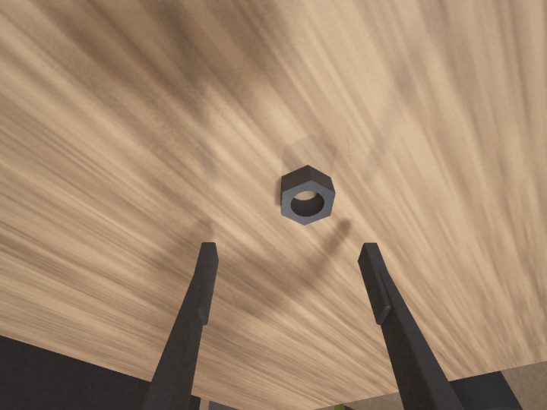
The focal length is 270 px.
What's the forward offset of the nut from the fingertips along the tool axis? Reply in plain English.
2.0cm more.
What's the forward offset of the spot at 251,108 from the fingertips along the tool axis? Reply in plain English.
2.6cm more.
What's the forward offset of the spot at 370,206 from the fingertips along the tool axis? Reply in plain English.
2.7cm more.
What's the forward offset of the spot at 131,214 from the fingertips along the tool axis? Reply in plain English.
2.6cm more.
